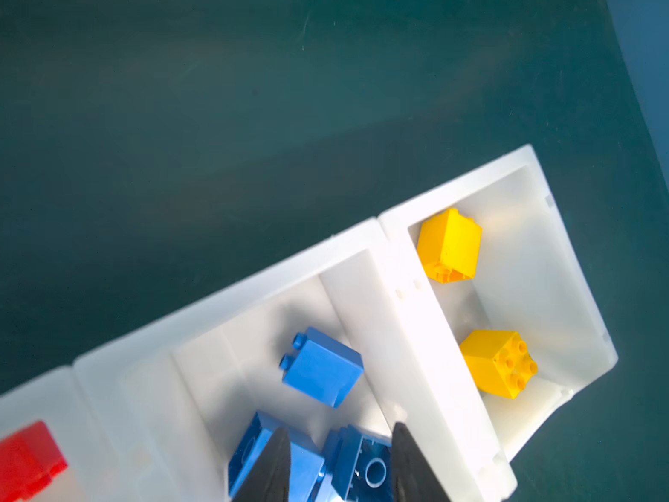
1. Does the small blue plastic brick located at (x=323, y=371) come in narrower than 2.9 centimetres? Return a boolean.
false
2. Where is the yellow lego located at (x=502, y=366) relative to the small blue plastic brick located at (x=323, y=371) in the image, left or right?
right
